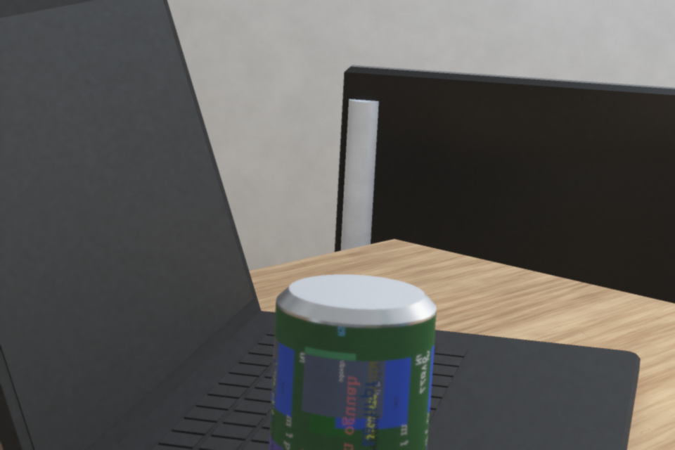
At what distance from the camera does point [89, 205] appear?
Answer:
~0.79m
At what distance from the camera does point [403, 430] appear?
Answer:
~0.54m
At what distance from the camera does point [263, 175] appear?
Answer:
~2.68m
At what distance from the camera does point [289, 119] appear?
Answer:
~2.66m
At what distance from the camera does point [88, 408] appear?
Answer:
~0.73m
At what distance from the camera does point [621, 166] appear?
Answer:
~1.54m
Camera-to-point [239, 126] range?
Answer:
~2.67m
